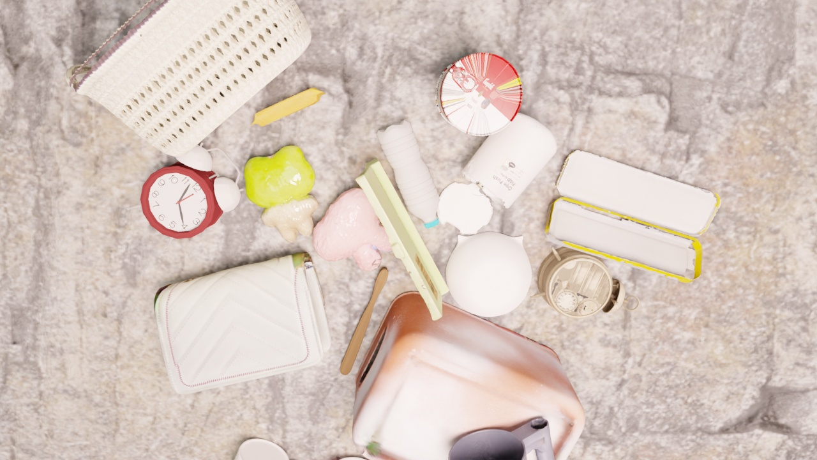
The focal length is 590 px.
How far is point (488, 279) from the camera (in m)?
0.734
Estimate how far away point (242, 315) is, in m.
0.704
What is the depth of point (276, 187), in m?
0.716
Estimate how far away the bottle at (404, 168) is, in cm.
73.0
